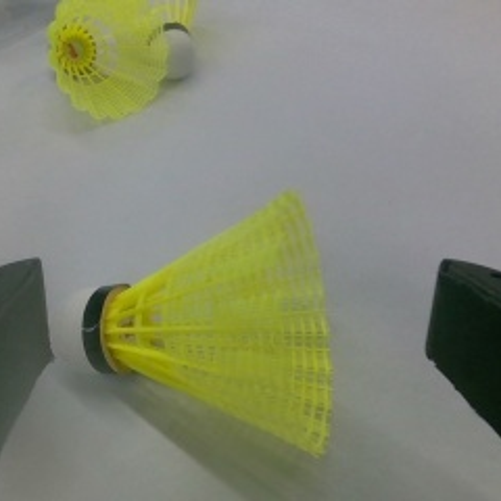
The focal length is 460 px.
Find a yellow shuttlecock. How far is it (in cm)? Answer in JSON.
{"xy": [109, 53], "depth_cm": 26.7}
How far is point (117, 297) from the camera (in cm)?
13.2
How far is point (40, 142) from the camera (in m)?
0.236
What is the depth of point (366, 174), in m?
0.199
